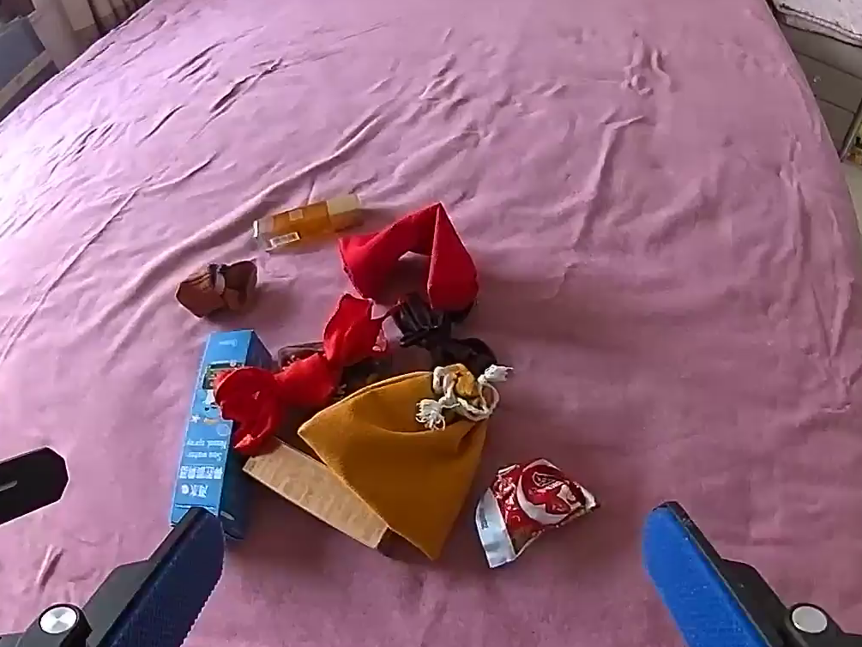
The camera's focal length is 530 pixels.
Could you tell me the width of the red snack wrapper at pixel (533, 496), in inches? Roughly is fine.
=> About 2 inches.
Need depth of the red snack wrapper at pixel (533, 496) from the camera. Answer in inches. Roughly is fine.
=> About 14 inches.
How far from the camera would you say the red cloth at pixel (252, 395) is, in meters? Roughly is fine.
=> About 0.39 meters.
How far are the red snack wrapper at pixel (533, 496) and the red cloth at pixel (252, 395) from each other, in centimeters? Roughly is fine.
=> About 22 centimeters.
